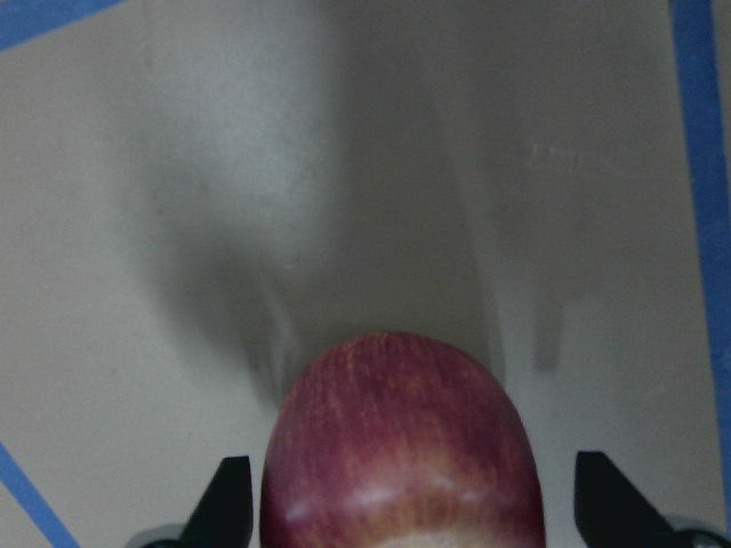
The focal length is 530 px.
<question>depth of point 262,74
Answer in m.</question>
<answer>0.131 m</answer>
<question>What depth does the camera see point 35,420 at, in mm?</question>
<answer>172 mm</answer>
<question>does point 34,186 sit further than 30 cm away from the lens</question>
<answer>nope</answer>
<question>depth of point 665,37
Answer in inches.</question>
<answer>5.0 in</answer>
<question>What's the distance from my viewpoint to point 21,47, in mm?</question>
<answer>128 mm</answer>
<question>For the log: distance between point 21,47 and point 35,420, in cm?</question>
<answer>11.4 cm</answer>
